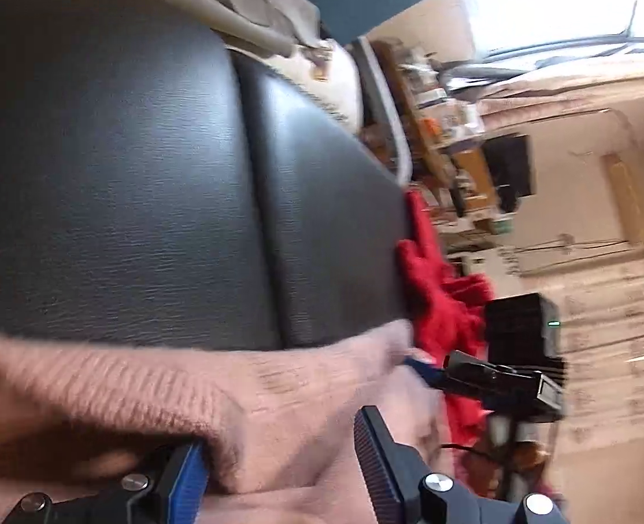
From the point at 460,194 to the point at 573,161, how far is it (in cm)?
167.4

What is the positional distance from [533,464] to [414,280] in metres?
0.286

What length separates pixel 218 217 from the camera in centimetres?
19.5

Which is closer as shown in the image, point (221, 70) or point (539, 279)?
point (221, 70)

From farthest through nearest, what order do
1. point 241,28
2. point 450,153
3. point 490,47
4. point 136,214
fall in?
point 450,153 > point 490,47 > point 241,28 > point 136,214

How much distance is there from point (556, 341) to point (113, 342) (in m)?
0.345

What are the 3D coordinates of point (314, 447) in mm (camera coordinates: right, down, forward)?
(-2, 92, 160)

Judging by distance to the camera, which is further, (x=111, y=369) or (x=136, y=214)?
(x=136, y=214)

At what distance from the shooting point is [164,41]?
0.187 m

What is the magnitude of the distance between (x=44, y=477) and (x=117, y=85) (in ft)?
0.594

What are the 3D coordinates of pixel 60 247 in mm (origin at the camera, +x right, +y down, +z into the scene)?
(-99, -9, 109)

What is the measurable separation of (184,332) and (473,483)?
1.002ft

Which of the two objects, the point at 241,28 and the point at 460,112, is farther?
the point at 460,112

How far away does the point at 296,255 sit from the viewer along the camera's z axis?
257mm

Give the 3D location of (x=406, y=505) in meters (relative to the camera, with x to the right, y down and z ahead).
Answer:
(0.021, 0.055, 0.067)

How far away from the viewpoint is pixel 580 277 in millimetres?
2620

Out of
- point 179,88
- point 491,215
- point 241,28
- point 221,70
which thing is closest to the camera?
point 179,88

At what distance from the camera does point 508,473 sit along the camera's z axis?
243 millimetres

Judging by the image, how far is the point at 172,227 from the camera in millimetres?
164

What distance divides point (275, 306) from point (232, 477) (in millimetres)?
120

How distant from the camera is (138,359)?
0.336 ft

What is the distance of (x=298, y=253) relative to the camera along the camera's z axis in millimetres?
262

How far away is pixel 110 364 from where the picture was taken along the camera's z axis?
92 millimetres
